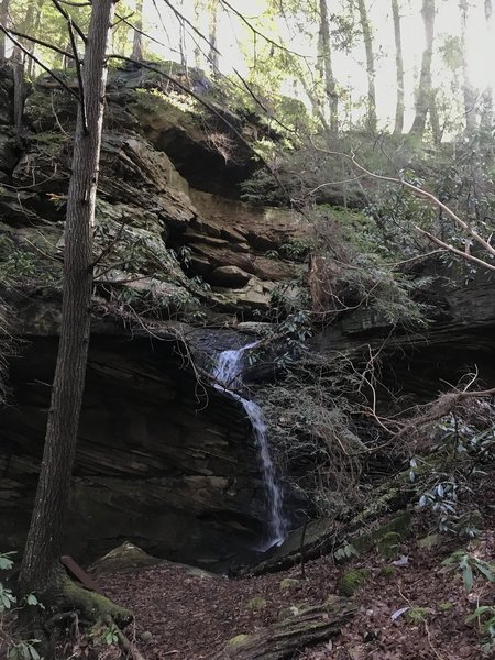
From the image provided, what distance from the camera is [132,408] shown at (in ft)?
32.8

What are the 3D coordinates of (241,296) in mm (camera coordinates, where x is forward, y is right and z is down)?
(12805, -159, -881)

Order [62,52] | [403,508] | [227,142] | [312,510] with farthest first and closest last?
[227,142], [312,510], [403,508], [62,52]

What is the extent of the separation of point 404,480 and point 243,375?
432 cm

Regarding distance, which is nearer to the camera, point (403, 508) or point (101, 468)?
point (403, 508)

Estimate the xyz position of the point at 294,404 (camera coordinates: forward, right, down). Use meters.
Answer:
(6.67, 0.64, 1.02)

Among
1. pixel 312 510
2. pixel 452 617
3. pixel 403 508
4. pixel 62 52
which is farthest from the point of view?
pixel 312 510

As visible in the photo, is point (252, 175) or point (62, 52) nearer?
point (62, 52)

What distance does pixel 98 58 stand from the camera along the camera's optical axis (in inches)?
216

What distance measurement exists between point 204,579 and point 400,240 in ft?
22.9

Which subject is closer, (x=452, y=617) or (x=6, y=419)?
(x=452, y=617)

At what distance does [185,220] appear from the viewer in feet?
41.3

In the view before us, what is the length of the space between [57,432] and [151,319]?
3802 millimetres

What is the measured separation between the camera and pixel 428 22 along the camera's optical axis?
20391mm

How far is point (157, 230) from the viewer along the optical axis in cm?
1134

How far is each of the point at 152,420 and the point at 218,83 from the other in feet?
27.7

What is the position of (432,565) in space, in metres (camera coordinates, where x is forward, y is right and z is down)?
(4.73, 1.80, 2.29)

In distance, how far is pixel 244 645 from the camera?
423cm

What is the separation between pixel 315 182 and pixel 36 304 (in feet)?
22.1

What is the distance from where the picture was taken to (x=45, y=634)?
15.9 ft

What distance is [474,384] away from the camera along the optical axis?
8.52m

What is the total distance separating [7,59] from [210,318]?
8.12 metres

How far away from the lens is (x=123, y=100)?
480 inches
